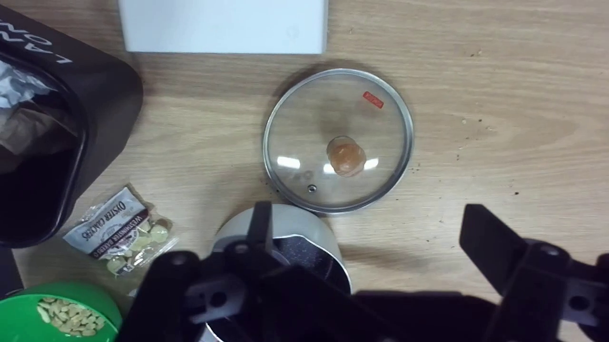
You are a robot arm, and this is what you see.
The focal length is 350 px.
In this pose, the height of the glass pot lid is 7.0 centimeters.
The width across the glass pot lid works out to 17.2 centimeters.
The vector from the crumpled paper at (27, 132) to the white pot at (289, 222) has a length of 23.5 centimeters.
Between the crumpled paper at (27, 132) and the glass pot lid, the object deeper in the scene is the glass pot lid.
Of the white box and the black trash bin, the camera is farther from the white box.
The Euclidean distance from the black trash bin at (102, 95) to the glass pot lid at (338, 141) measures 20.9 centimeters.
